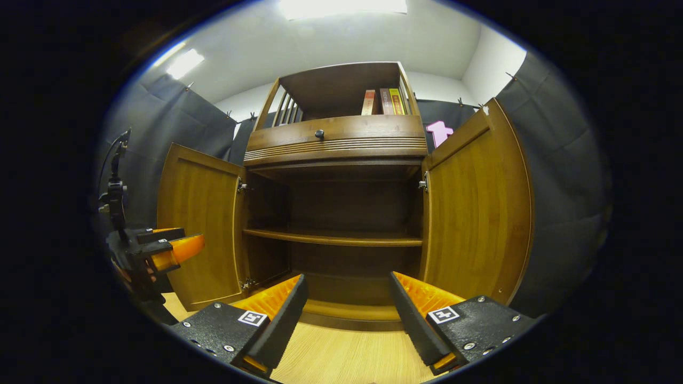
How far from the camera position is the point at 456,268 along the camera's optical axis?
8.21 inches

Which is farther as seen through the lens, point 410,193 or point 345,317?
point 410,193

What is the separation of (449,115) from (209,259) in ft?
4.980

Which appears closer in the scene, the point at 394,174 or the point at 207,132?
the point at 394,174

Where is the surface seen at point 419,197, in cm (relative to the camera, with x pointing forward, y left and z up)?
(44.3, -21.6, -0.5)

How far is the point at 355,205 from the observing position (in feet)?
2.570

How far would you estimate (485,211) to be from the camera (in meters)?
0.158

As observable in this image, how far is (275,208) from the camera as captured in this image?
699 millimetres

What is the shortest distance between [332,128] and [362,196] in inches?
15.99

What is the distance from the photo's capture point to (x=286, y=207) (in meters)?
0.788

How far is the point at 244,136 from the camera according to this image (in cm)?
122.4

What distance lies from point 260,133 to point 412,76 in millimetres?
2077

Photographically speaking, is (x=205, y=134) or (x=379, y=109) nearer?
(x=379, y=109)

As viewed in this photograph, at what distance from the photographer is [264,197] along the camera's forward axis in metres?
0.626

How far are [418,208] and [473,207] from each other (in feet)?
0.929

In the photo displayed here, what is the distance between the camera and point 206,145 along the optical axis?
3.046ft

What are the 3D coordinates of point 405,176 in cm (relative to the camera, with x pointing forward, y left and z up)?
(59.3, -23.0, 8.3)

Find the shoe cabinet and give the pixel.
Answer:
[336,223]
